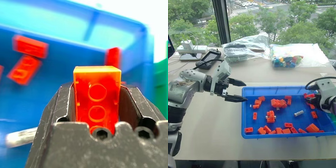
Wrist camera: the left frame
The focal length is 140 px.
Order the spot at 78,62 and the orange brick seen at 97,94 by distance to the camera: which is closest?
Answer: The orange brick seen at 97,94
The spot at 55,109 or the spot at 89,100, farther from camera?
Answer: The spot at 89,100
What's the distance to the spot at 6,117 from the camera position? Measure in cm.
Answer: About 16.0 centimetres
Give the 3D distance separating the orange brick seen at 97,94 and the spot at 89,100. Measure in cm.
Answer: About 0.7 centimetres
